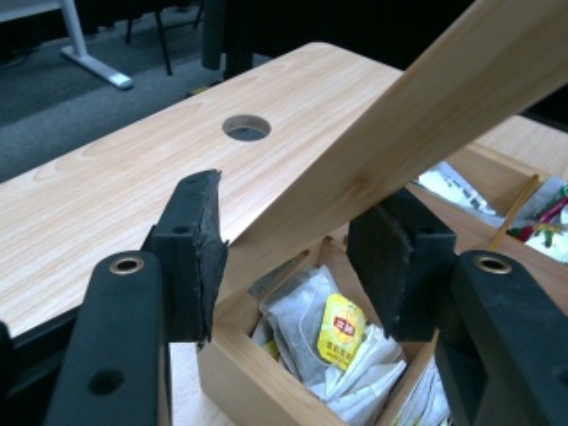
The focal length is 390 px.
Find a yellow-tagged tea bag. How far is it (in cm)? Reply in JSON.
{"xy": [343, 322], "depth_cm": 18.7}
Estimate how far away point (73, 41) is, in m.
1.79
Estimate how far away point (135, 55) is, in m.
1.93
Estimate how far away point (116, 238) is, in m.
0.28
